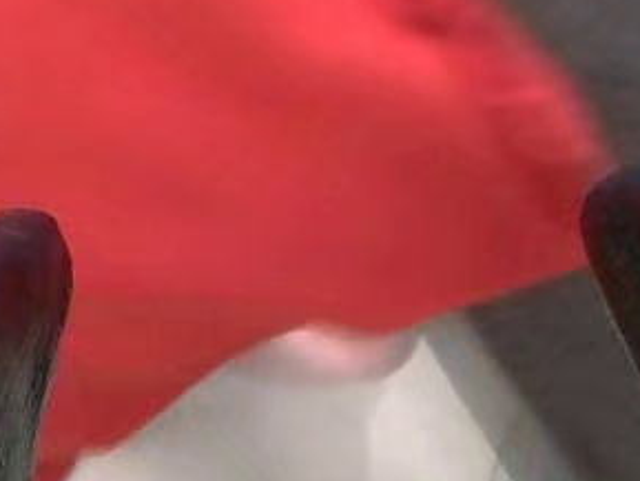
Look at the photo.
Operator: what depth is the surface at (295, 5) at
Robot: Close to 18.6 cm.
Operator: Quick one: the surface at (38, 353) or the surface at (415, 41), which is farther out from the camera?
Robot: The surface at (415, 41) is the farther one.
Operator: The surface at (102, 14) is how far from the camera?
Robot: 19.0 cm from the camera.
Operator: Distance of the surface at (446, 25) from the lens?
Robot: Estimated at 18.8 cm.
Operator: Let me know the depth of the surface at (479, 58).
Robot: Looks like 18.6 cm.
